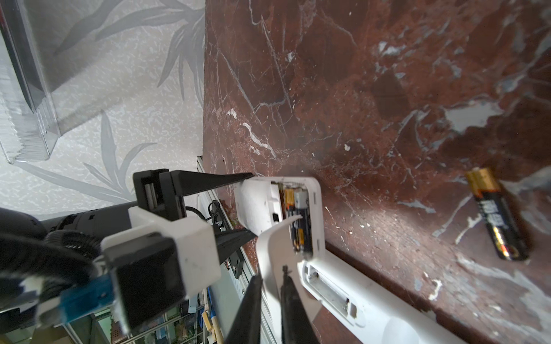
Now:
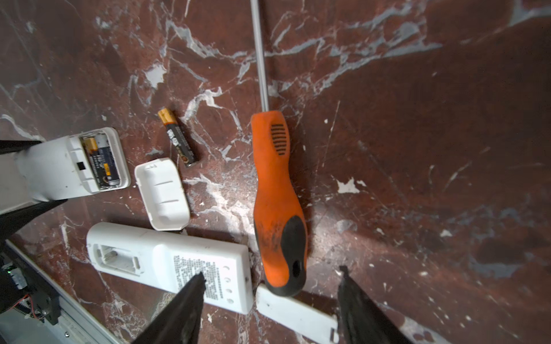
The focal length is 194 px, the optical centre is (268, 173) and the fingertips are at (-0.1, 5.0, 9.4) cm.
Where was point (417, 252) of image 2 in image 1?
out of view
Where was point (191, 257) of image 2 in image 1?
out of view
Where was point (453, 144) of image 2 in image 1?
out of view
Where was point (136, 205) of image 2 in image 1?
[356, 244]
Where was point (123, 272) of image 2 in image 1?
[330, 305]
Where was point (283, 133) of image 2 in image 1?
out of view
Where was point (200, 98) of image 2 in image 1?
out of view
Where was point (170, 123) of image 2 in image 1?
[490, 192]
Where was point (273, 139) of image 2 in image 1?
out of view
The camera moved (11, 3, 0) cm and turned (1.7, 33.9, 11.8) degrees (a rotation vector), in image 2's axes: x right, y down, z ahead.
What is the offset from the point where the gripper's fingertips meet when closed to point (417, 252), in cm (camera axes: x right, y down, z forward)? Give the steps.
In image 1: out of view, so can't triangulate
Estimated depth ≈ 10.7 cm
Right of the camera ≈ 8.2 cm
Down from the camera ≈ 4.1 cm
Offset = (right, down, depth) − fingertips = (8.2, 4.1, 10.7) − (-0.1, 5.0, 9.4) = (8.3, -0.9, 1.3) cm
Between the fingers? no
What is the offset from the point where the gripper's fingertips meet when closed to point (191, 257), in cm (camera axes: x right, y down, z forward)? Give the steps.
In image 1: out of view, so can't triangulate
Estimated depth ≈ 15.0 cm
Right of the camera ≈ -5.9 cm
Down from the camera ≈ 6.1 cm
Offset = (right, down, depth) − fingertips = (-5.9, 6.1, 15.0) − (-0.1, 5.0, 9.4) = (-5.8, 1.1, 5.6) cm
Between the fingers? no
